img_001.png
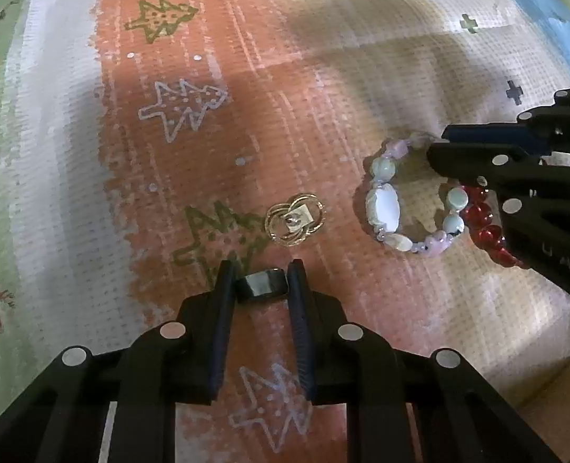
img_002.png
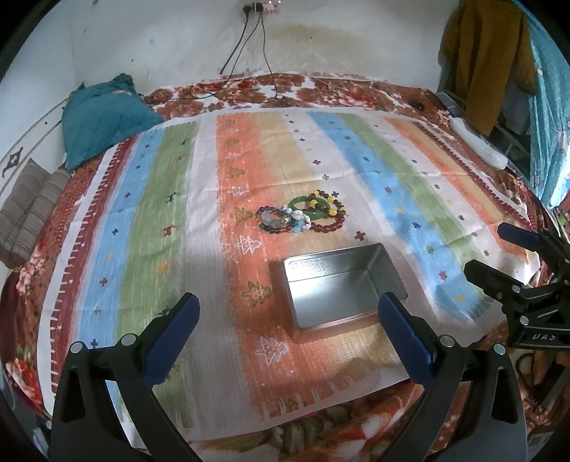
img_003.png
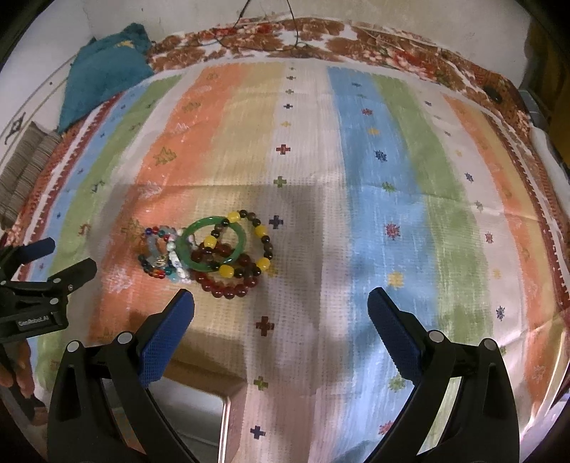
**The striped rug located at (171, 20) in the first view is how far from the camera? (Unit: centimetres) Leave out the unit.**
14.4

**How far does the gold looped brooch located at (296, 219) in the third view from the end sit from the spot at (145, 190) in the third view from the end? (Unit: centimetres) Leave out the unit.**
6.5

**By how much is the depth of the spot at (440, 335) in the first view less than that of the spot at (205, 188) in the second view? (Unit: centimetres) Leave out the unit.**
28.9

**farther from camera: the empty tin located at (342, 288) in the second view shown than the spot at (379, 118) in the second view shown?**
No.

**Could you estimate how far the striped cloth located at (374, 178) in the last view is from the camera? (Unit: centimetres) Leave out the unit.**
26.5

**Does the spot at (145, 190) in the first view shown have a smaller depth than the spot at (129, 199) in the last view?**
Yes.

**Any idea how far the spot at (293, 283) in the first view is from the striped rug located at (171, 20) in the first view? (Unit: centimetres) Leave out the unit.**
15.4

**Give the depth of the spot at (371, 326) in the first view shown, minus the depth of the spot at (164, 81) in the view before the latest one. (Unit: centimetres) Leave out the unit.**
-60.4

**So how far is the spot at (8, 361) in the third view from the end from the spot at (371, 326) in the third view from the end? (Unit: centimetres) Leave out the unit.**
17.8

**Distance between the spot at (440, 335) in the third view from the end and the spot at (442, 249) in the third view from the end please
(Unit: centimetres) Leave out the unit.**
3.8

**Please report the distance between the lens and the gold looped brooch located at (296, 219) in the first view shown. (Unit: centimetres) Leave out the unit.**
13.0

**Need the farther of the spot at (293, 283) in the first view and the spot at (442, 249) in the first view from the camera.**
spot at (442, 249) in the first view

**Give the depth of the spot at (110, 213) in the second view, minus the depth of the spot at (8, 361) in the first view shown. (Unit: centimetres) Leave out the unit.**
25.0

